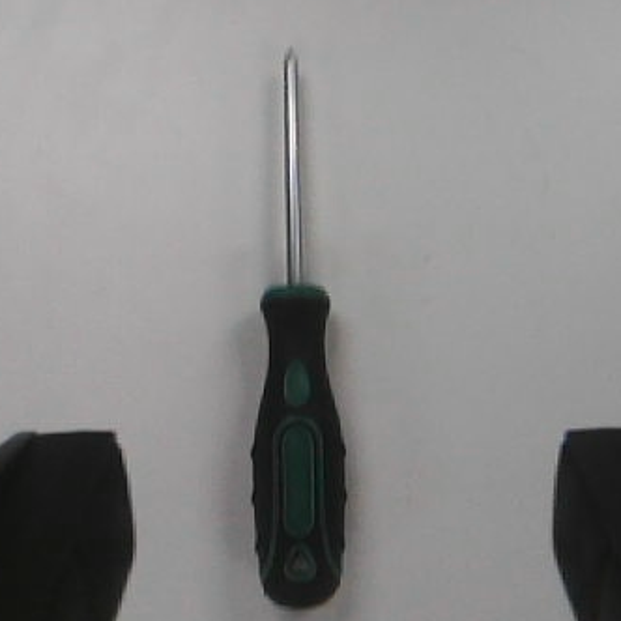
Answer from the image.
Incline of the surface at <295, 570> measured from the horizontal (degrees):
16 degrees
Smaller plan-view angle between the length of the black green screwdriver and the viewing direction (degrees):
6 degrees
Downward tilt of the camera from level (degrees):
77 degrees
